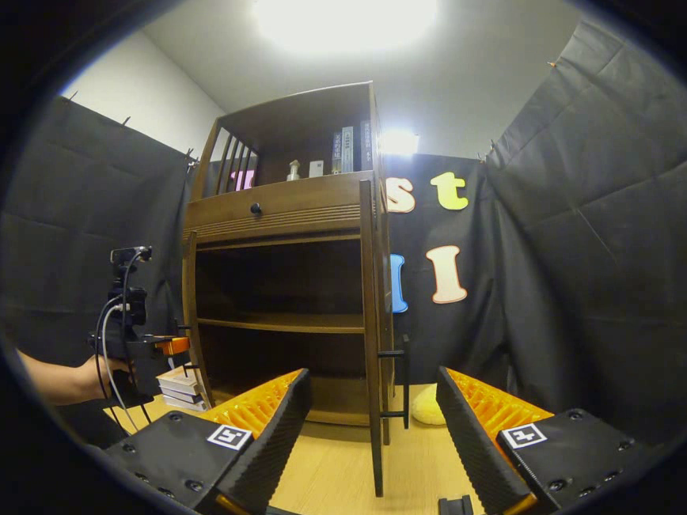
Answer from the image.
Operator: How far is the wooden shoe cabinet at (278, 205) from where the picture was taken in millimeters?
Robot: 585 millimeters
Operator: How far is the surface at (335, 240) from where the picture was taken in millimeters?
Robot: 554 millimeters
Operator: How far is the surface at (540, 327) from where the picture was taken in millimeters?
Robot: 717 millimeters
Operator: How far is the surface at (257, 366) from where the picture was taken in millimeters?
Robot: 875 millimeters
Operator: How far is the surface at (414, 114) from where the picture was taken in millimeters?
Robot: 1903 millimeters
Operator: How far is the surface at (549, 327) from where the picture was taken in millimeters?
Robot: 676 millimeters
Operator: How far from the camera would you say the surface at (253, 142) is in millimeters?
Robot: 943 millimeters
